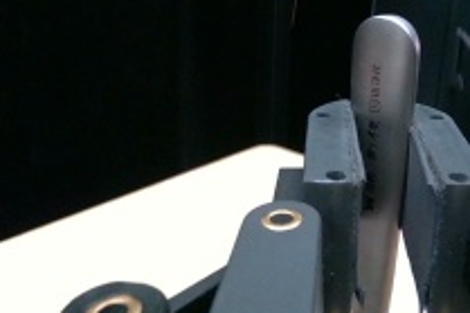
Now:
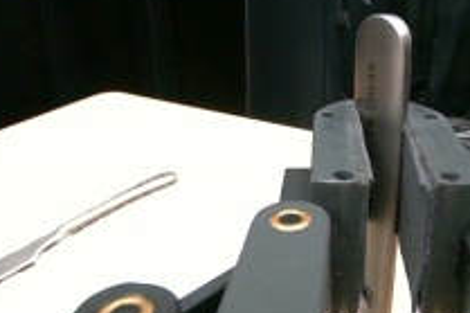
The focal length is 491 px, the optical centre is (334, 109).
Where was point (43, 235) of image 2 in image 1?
hidden
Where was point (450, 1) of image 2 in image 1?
out of view
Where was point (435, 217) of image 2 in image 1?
on the gripper
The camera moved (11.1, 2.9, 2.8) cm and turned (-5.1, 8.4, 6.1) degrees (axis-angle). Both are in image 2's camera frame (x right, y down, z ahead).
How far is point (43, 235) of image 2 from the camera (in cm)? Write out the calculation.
Match in image 1: hidden, so can't triangulate
Depth by eye ≈ 36.9 cm
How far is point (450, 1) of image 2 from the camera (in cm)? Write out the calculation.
Match in image 1: out of view, so can't triangulate
Depth by eye ≈ 196.0 cm
